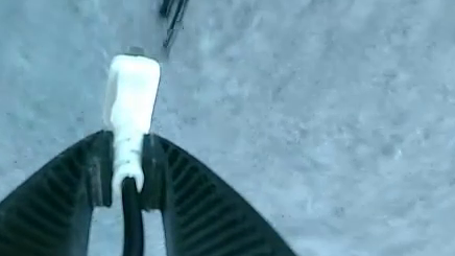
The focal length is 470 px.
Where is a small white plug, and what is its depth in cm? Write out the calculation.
Position in the image: (133, 86)
Edge pixels: (116, 193), (137, 56)
Span in pixels = sqrt((137 - 116)^2 + (193 - 56)^2) = 139 px
True span: about 4.1 cm
Distance from the camera = focal length * true span / span in pixels = 470 * 4.1 / 139 = 13.9 cm
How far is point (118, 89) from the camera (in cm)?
13.9
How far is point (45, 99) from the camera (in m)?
0.22
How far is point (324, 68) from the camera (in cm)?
21.7
